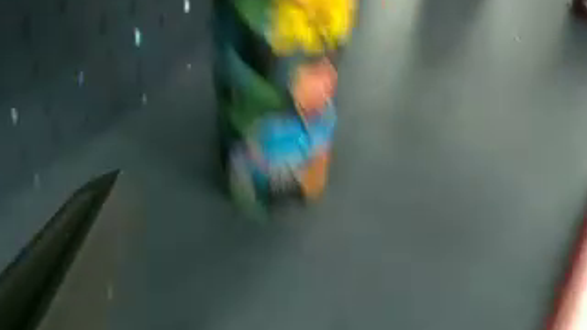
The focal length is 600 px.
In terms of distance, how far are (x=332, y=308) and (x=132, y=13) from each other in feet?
0.716

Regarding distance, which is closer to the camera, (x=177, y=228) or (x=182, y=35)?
(x=177, y=228)

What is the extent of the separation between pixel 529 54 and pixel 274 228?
27.9 centimetres

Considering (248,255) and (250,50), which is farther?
(248,255)

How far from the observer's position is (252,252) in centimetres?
33.6

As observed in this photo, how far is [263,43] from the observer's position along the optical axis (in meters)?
0.275

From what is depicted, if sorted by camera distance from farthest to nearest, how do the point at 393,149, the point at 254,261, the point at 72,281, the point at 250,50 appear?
the point at 393,149
the point at 254,261
the point at 250,50
the point at 72,281

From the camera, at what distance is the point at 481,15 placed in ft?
1.736

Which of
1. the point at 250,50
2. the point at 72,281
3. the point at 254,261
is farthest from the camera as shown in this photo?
the point at 254,261

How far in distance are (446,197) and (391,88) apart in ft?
0.359

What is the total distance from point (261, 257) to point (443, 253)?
105 millimetres

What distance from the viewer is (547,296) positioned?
12.73 inches

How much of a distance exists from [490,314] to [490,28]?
0.287 m

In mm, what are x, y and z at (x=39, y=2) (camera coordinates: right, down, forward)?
(-130, -82, 323)

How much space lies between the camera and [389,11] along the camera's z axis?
0.521 metres

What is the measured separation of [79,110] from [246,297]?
0.159 m

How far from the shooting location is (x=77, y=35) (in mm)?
353

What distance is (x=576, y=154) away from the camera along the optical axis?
408 mm

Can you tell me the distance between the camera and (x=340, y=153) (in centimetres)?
39.6

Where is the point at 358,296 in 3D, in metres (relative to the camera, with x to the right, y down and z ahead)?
(0.036, 0.072, 0.319)

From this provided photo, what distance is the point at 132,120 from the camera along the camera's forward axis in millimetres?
407

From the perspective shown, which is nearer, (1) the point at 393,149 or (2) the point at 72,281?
(2) the point at 72,281

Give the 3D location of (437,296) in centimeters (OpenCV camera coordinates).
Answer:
(7.9, 7.2, 32.1)
